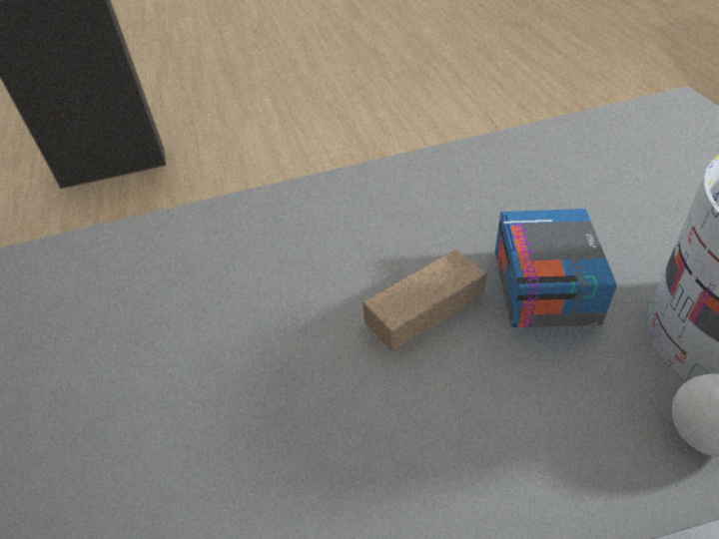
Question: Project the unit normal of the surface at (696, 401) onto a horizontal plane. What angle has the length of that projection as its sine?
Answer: approximately 49 deg

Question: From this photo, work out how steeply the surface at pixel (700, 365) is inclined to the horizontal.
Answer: approximately 89 deg

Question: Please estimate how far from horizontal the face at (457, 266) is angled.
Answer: approximately 0 deg

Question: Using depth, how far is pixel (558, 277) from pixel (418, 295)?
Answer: approximately 8.1 centimetres

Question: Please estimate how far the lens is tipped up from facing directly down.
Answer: approximately 44 deg

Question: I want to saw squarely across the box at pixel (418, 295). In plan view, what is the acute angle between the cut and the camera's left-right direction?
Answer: approximately 59 deg

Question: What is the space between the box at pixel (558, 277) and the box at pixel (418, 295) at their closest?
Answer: approximately 1.2 centimetres

